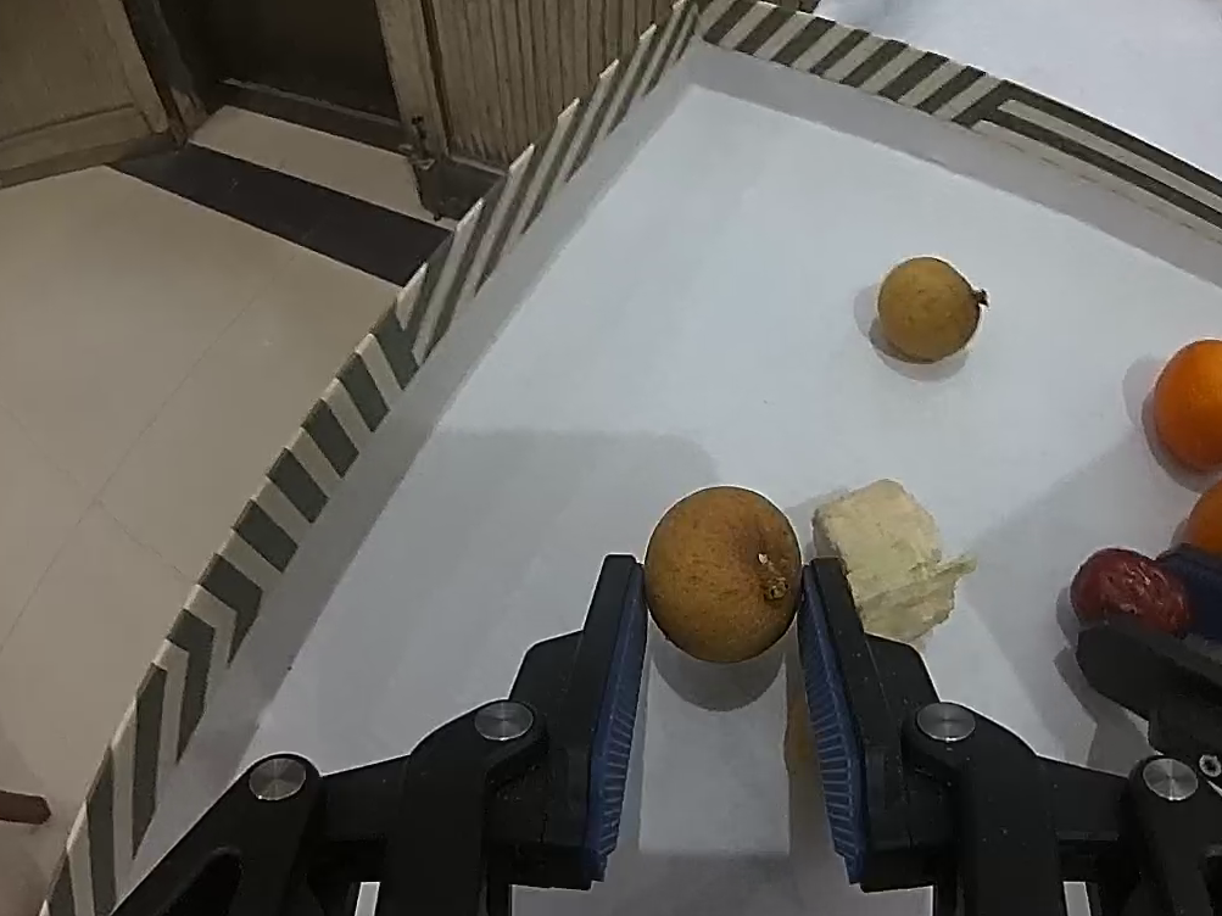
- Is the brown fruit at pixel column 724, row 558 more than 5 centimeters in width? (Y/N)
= N
